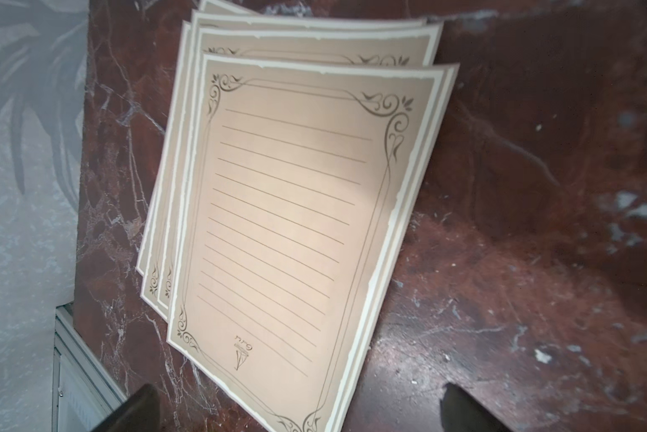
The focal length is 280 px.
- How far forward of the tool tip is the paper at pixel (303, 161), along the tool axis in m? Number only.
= 0.128
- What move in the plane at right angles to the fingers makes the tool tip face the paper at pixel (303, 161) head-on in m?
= right: 0.002 and up: 0.043
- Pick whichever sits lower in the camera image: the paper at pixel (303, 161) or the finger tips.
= the finger tips
